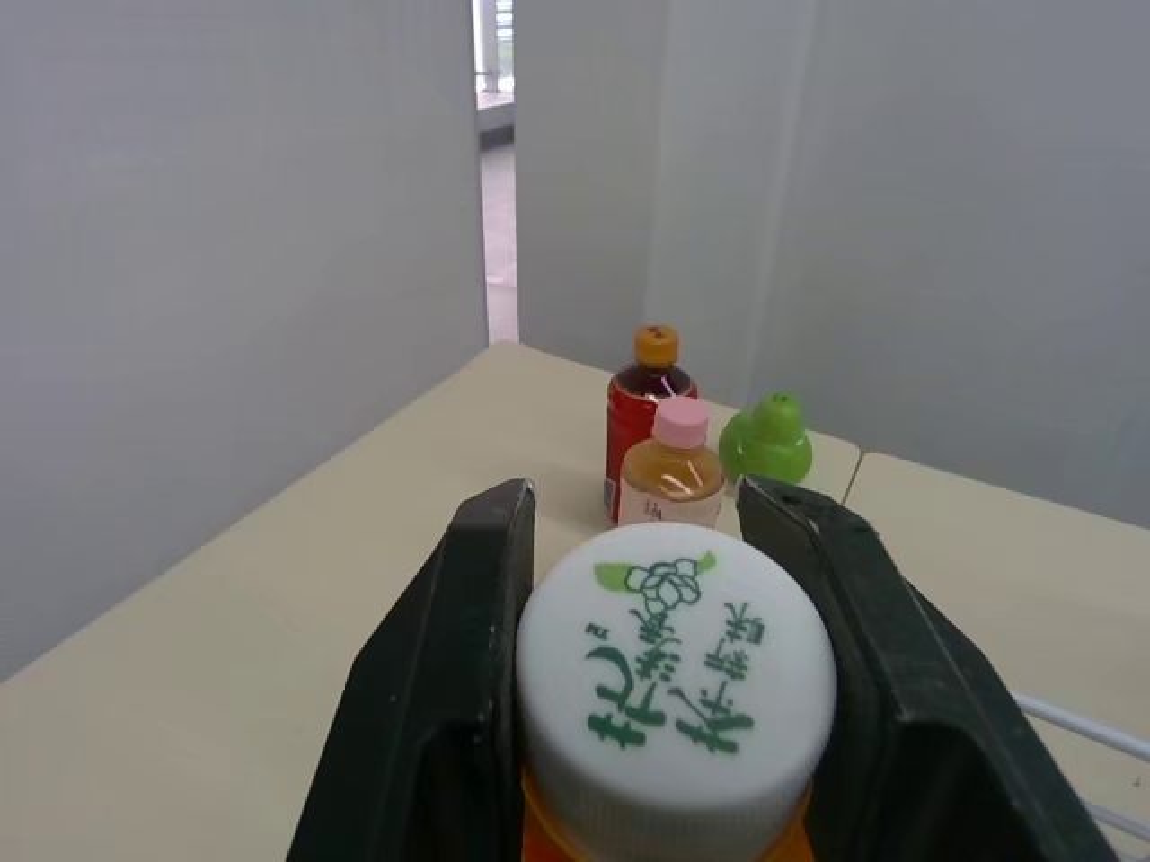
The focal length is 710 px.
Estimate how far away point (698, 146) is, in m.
0.802
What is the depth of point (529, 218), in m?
0.870
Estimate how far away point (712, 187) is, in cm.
86.2
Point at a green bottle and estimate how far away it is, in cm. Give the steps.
Position in the image: (764, 440)
Endpoints: (721, 438), (807, 438)
Span in pixels = 807 - 721 = 86 px
Physical span ≈ 6.3 cm
Distance from the camera = focal length · physical span / span in pixels = 710 · 6.3 / 86 = 52.0 cm
